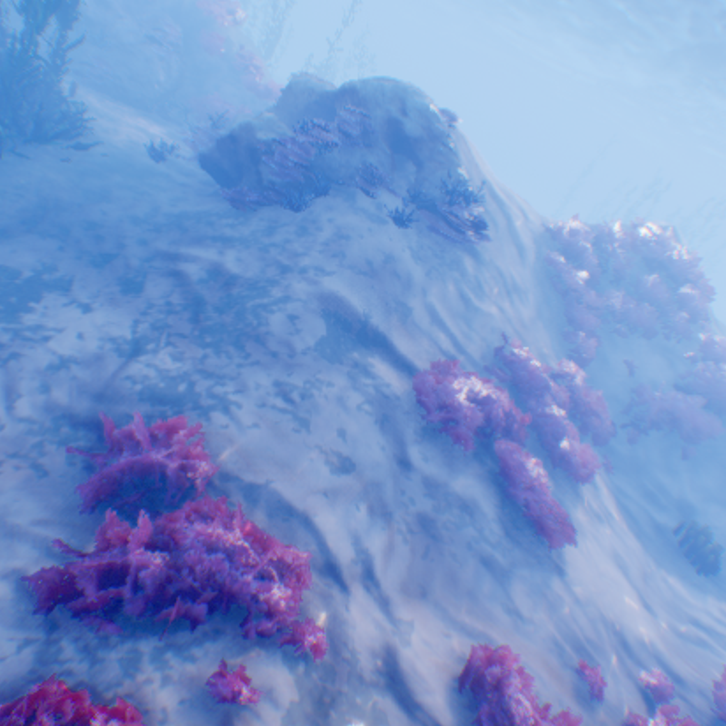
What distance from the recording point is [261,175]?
11.4m

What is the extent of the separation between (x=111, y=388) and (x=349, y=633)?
4.49 meters

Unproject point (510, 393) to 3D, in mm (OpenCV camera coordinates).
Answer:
(2917, 540, 11518)

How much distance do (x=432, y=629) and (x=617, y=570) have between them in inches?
202

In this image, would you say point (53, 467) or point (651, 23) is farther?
point (651, 23)

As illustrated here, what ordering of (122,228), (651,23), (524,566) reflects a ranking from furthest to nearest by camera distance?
(651,23)
(122,228)
(524,566)

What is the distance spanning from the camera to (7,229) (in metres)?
9.49

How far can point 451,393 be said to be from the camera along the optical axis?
28.6ft

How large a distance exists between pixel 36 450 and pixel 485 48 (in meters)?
75.9

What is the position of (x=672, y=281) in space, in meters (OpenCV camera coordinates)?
(9.57, -2.65, 17.66)

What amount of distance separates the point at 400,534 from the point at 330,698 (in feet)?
8.53

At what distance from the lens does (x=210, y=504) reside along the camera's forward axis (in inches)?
250

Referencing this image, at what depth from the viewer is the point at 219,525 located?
585 centimetres

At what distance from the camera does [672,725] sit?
7.94 meters

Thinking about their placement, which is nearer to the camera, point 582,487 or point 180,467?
point 180,467

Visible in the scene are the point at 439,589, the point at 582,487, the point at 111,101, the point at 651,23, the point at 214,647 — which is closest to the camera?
the point at 214,647

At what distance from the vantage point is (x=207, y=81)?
19.7 metres

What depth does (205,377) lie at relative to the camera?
832cm

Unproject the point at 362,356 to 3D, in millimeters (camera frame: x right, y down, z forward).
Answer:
(-29, -157, 9508)

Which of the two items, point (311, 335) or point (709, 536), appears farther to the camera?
point (709, 536)

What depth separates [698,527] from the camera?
12972 mm

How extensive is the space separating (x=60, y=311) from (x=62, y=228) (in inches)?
87.4

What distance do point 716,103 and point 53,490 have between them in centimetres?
4435
